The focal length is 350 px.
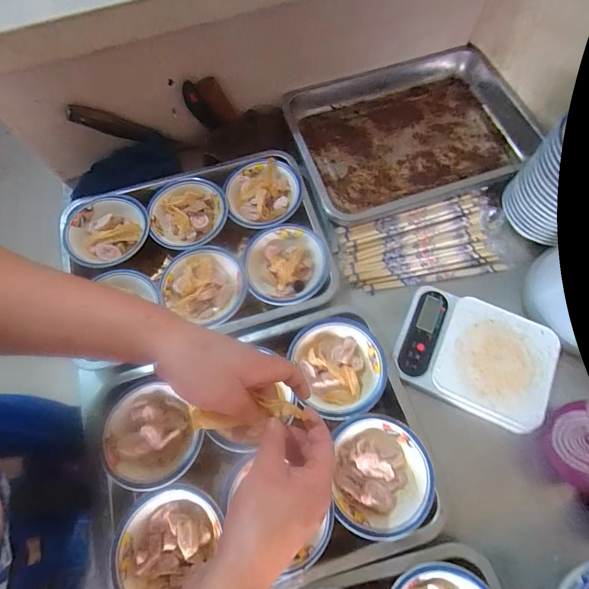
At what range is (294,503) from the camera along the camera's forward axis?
0.901ft

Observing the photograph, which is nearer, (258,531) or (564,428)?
(258,531)

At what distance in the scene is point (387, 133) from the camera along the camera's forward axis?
63.7 centimetres

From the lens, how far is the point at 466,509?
0.486 meters

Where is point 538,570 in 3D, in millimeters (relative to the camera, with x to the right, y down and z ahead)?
(303, 342, 437)

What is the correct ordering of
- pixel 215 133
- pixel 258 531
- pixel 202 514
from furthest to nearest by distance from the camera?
1. pixel 215 133
2. pixel 202 514
3. pixel 258 531

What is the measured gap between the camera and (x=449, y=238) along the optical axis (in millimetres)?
551

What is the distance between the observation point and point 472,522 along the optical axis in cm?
48.1

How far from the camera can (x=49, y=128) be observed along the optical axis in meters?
0.528

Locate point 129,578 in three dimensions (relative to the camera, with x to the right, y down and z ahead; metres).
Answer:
(-0.180, 0.311, 0.387)

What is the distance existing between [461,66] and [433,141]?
0.555 feet

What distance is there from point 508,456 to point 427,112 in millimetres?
586

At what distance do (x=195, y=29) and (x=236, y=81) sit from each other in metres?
0.104

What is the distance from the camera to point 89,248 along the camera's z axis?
548mm

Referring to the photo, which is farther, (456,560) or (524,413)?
(524,413)

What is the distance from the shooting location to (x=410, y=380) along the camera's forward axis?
47.9 cm

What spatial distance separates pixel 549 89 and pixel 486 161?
144 mm

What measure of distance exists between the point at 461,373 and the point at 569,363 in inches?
6.96

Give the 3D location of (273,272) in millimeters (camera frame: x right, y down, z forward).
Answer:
(-32, -33, 534)

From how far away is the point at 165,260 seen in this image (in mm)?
565

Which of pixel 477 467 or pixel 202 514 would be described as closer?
pixel 202 514

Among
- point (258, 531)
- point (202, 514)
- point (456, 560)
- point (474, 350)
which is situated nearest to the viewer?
point (258, 531)

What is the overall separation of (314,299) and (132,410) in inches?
11.04
